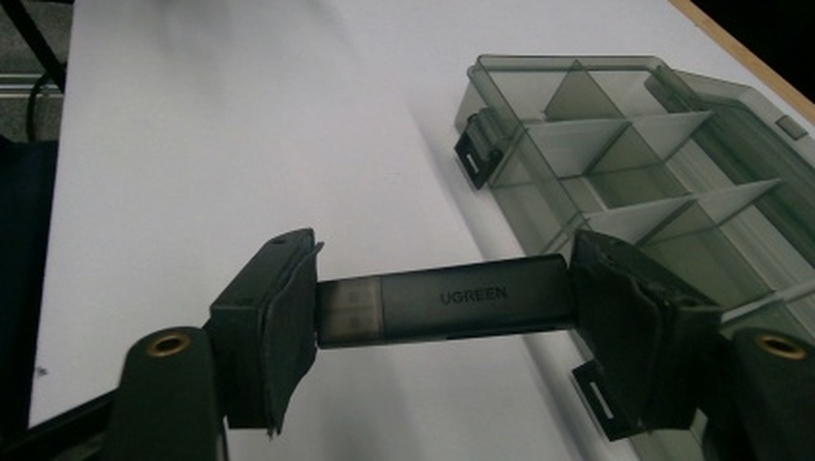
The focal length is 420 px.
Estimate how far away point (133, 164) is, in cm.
17.3
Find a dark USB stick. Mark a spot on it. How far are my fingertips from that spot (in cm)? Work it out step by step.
Where the fingertips would meet: at (439, 254), depth ~ 11.2 cm
Dark USB stick: at (502, 296), depth ~ 8.6 cm
Ahead = object depth - fingertip depth = 8.6 - 11.2 = -2.6 cm
Right of the fingertips ~ 1.1 cm
Down from the fingertips ~ 0.7 cm
Straight-line distance = sqrt(ahead**2 + right**2 + down**2) = sqrt((-2.6)**2 + 1.1**2 + 0.7**2) = 2.9 cm
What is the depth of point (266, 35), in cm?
24.2
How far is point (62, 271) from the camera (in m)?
0.143
